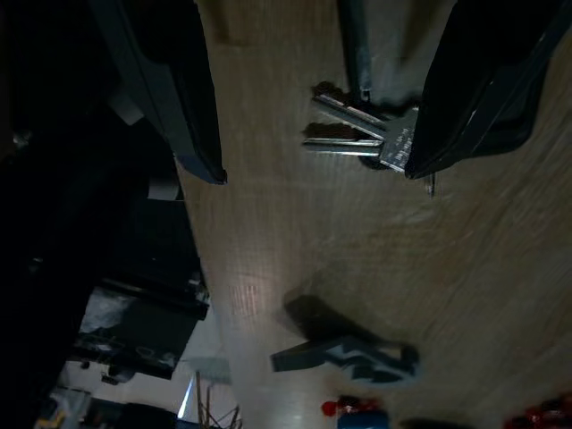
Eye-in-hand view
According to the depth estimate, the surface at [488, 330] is 10.2 inches from the camera.
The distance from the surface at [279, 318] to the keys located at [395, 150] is 6.8 inches.
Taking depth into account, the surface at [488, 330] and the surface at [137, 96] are 11.1 inches apart.
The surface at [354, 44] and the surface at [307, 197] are 3.0 inches apart.
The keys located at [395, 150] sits 6.0 inches from the camera.
